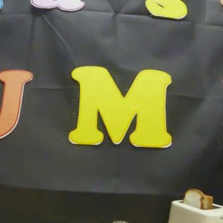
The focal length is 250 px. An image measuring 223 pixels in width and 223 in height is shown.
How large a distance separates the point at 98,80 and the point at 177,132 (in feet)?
1.037

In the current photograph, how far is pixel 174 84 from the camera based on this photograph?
2.709ft

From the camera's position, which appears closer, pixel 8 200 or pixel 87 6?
pixel 8 200

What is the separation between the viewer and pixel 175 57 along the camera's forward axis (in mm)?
862

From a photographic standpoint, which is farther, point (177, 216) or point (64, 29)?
point (64, 29)

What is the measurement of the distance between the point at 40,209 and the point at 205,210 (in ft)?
1.579

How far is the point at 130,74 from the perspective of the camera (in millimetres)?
799

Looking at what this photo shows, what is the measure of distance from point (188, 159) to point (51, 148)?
441mm

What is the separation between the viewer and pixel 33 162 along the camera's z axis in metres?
0.670

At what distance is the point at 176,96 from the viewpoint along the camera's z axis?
0.814 meters

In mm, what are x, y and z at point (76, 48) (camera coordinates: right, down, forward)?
(-109, -244, 799)

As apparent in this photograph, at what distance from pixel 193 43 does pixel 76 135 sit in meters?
0.604

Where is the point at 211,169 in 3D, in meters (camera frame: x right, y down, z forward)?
(0.355, 0.208, 0.777)

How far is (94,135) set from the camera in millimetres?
724

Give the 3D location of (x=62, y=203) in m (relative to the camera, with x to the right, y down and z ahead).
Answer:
(-0.137, 0.307, 0.658)

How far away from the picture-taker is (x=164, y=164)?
744 millimetres

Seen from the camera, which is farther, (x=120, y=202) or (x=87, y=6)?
(x=87, y=6)

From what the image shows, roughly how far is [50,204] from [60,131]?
253mm

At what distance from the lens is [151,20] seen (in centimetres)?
89.3

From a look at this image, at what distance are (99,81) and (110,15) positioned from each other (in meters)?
0.323

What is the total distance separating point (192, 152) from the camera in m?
0.773
